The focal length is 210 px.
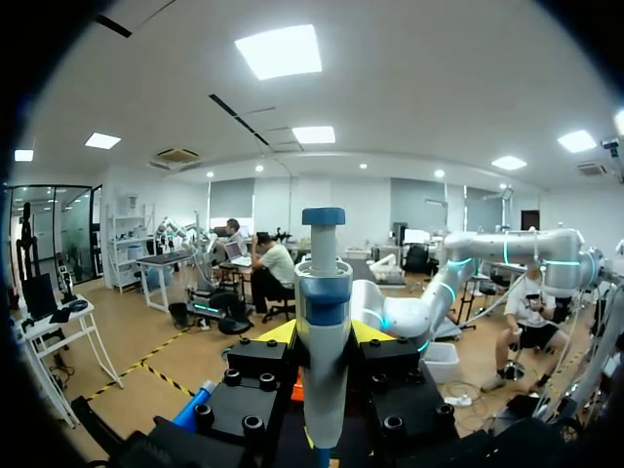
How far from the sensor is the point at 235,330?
1.586 metres

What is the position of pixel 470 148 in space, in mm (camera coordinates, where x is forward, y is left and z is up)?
(2525, -2485, 1579)

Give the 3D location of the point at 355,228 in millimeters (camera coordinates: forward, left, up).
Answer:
(5311, -876, 376)

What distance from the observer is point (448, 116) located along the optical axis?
1810 millimetres

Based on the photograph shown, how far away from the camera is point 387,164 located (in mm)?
3951

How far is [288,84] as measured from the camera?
1550 millimetres

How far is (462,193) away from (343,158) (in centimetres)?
391.1

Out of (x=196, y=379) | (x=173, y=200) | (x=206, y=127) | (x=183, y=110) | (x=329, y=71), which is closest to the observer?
(x=196, y=379)

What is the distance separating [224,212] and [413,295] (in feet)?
17.407

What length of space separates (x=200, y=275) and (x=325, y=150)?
3006 mm

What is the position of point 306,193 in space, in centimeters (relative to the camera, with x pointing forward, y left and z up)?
(526.2, 38.6, 128.8)

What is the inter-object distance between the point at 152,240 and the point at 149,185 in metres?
1.312

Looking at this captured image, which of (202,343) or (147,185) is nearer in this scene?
(202,343)

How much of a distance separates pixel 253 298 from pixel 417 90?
3035mm

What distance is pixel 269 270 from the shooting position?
2327mm

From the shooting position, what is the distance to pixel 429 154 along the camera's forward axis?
3232 millimetres

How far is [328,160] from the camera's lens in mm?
3975

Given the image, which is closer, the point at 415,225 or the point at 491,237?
the point at 491,237

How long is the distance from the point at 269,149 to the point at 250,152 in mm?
443

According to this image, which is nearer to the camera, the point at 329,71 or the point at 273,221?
the point at 329,71

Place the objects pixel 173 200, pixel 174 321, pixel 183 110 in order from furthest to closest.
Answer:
pixel 173 200 > pixel 174 321 > pixel 183 110

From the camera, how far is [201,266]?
2534 mm

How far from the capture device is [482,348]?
157.1cm
